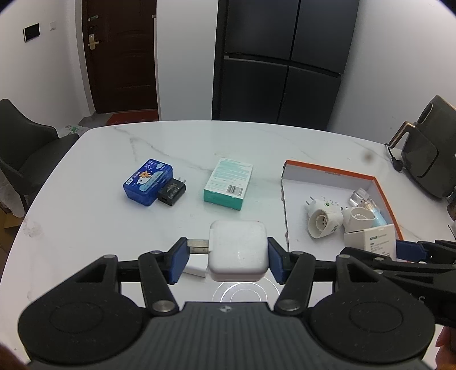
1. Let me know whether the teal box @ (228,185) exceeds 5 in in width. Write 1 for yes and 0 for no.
0
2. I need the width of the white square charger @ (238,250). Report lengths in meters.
0.038 m
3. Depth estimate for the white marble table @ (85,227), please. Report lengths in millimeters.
317 mm
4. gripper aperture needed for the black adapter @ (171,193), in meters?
0.036 m
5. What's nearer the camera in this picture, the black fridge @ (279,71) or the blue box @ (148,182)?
the blue box
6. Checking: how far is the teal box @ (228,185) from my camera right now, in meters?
0.375 m
